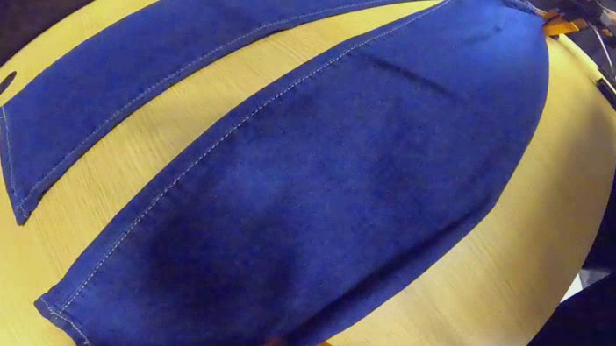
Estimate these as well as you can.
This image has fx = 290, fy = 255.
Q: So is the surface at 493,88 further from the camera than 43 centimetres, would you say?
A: No
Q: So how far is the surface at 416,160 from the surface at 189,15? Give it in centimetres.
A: 28 centimetres
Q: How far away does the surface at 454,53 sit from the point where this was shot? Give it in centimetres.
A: 23 centimetres
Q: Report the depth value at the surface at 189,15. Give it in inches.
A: 10 inches
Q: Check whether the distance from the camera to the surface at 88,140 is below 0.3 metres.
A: Yes
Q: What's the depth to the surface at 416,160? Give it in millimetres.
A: 183 millimetres
